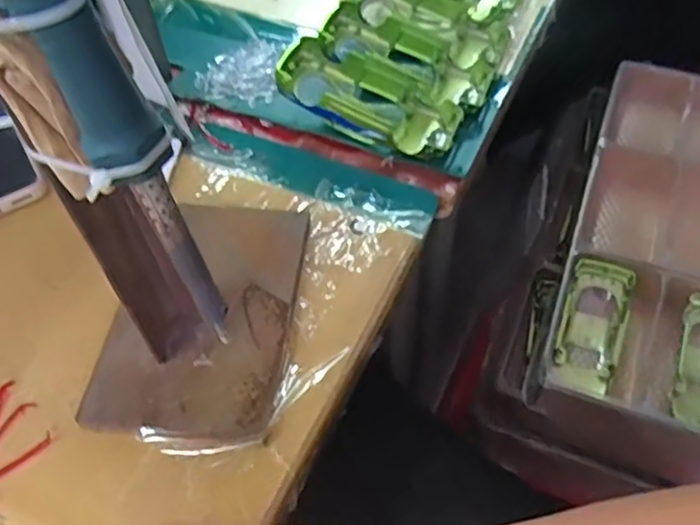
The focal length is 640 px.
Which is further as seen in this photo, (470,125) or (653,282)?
(653,282)

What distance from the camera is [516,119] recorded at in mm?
1528

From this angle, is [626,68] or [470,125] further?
[626,68]

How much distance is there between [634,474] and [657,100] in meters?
0.43

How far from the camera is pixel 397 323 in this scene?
1.557ft

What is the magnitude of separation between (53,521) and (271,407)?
0.383ft

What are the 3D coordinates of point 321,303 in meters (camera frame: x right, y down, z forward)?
(-0.017, 0.024, 0.376)

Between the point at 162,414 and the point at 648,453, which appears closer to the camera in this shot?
the point at 162,414

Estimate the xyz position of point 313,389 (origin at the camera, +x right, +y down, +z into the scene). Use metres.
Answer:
(-0.019, 0.069, 0.344)

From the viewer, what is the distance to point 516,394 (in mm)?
563

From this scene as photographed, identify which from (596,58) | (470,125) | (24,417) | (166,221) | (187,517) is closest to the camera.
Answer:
(166,221)

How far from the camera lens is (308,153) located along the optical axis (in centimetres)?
45.6

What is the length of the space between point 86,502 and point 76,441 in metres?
0.03

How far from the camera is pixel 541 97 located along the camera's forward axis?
1.48m

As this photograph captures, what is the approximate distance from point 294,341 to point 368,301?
51 millimetres

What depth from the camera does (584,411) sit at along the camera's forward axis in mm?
525

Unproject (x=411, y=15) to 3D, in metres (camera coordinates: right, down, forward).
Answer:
(0.051, -0.206, 0.532)

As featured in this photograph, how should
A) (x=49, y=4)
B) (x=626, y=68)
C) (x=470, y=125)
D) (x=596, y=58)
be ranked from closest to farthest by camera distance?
(x=49, y=4) < (x=470, y=125) < (x=626, y=68) < (x=596, y=58)

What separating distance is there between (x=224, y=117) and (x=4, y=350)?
8.79 inches

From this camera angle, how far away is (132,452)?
32.8 centimetres

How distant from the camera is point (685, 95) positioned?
2.386 ft

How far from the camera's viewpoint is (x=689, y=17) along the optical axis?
1098mm

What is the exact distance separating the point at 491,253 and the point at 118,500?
1185 mm
